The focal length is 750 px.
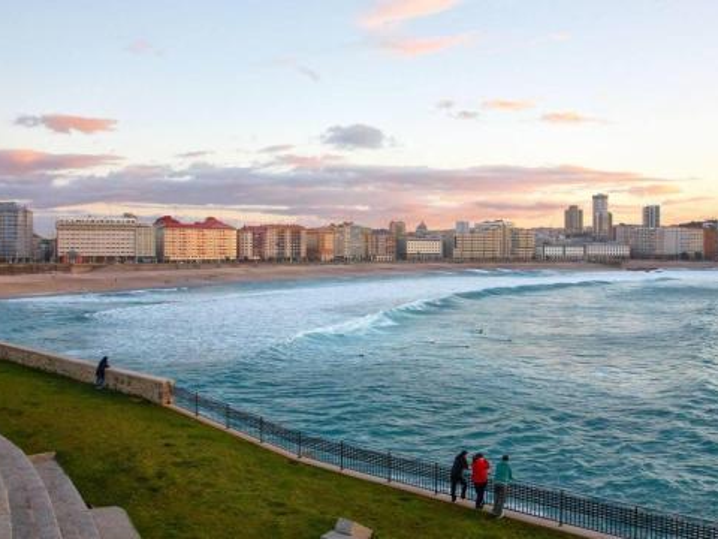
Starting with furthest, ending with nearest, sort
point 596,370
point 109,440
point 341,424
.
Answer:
1. point 596,370
2. point 341,424
3. point 109,440

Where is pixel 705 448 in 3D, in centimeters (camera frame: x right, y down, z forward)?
(1014, 524, 2140)

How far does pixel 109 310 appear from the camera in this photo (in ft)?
213

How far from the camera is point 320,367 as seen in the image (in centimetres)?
3452

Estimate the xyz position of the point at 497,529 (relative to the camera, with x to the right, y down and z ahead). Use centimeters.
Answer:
(234, 438, 1248)

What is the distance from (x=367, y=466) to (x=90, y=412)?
280 inches

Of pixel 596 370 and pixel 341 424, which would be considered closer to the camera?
pixel 341 424

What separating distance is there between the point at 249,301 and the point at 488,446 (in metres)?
59.2

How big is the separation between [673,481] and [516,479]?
4.07 metres

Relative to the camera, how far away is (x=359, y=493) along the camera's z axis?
1417 centimetres

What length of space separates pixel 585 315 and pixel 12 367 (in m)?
48.8

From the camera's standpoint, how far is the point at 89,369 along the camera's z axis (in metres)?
23.1

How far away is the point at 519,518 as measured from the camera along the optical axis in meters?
13.1

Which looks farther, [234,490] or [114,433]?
[114,433]

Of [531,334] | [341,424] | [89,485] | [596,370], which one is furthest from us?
[531,334]

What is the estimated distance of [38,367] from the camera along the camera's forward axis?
83.0 feet

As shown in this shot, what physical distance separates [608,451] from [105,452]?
44.6 ft

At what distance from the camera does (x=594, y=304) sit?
75.7 m

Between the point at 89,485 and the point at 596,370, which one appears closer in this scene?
the point at 89,485

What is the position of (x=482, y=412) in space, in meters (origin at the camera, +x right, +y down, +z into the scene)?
(4.26, 4.93, 25.52)

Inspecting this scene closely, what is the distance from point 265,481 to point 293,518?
2250mm

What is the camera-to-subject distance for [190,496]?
1325cm

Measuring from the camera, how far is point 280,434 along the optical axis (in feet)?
62.1
